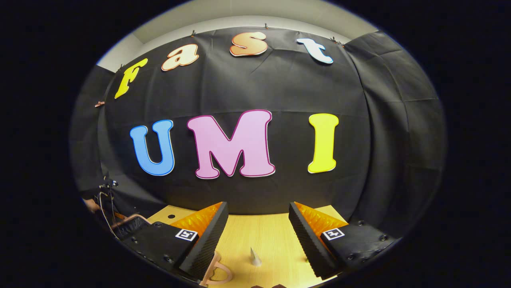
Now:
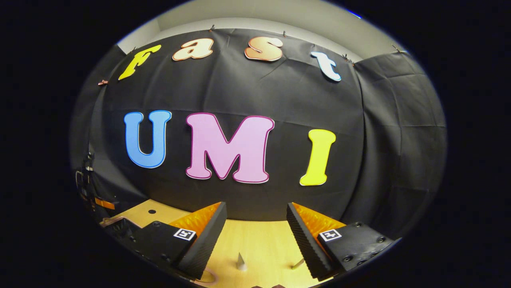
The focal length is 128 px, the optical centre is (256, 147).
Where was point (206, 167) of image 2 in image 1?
[214, 166]
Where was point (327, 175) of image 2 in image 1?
[336, 160]
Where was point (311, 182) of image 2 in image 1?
[320, 169]
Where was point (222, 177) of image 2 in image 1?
[229, 174]
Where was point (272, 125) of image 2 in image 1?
[270, 116]
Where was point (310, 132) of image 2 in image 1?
[311, 117]
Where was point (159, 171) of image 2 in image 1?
[172, 177]
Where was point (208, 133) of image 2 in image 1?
[210, 133]
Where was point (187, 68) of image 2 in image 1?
[177, 76]
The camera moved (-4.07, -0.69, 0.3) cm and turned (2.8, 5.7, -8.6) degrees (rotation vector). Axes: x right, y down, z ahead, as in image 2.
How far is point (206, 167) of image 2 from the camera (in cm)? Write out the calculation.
Same point in image 1: (214, 166)
Lens distortion: small
Without the rotation = (214, 166) rotated by (-2.8, -5.7, 8.6) degrees = (196, 166)
Shift in x = 196 - 206 = -10 px
Pixels from centre = 196 - 256 = -60 px
Depth = (focal length × move right - pixels from centre × move ahead) / shift = (128 × (-4.07) - (-60) × 0.3) / (-10) = (-520.96 - (-18)) / (-10) = -502.96 / (-10) = 50.3 cm
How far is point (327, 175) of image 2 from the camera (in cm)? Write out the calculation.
Same point in image 1: (336, 160)
Lens distortion: too large to triangulate
Depth ≈ 57.5 cm
